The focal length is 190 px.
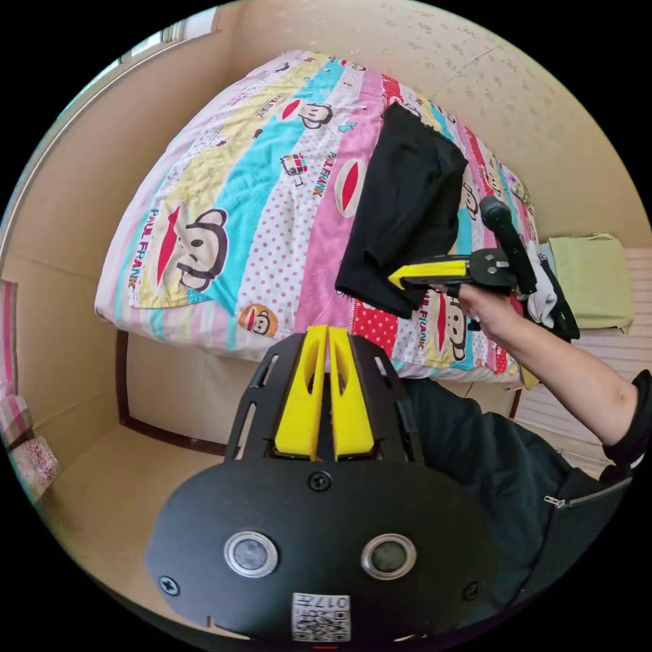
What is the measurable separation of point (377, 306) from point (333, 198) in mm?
292

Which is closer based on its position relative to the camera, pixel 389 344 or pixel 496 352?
pixel 389 344

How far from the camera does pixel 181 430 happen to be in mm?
898

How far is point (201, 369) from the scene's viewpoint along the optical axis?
93.5 cm

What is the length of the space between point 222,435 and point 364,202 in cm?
136.6

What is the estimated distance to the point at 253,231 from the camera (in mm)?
359

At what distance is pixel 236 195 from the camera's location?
341 millimetres

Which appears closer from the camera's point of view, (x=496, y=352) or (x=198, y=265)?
(x=198, y=265)

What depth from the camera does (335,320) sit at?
405mm

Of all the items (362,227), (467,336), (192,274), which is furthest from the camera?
(467,336)

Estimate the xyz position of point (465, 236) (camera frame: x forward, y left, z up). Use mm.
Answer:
(578, -527, 367)

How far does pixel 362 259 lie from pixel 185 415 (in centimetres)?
128.3

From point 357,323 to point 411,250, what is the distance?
262 millimetres

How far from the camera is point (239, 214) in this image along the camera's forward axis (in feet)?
1.140

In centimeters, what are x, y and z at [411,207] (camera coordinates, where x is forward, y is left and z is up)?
(46.2, -24.1, 36.0)

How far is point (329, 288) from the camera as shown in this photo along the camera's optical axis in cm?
40.7

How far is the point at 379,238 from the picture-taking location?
1.426 ft

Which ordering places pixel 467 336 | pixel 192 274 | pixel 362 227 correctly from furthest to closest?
pixel 467 336
pixel 362 227
pixel 192 274

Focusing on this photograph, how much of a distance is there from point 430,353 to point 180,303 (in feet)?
1.997

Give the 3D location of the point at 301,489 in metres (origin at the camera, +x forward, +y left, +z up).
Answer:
(0.044, 0.008, -0.046)

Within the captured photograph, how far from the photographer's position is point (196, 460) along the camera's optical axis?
76.7 cm

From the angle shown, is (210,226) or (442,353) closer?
(210,226)

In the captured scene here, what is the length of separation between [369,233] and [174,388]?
1269 millimetres
